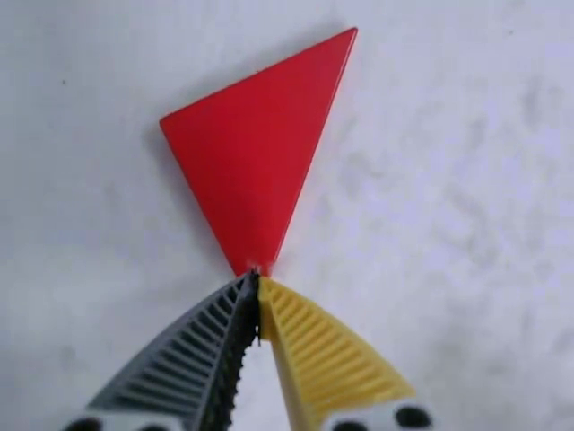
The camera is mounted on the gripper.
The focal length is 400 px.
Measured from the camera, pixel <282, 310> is 4.3 inches away.
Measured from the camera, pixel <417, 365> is 5.5 inches away.
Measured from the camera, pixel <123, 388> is 3.2 inches away.
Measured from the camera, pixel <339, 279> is 5.4 inches away.
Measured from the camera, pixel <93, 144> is 5.3 inches away.
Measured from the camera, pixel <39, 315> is 5.5 inches away.
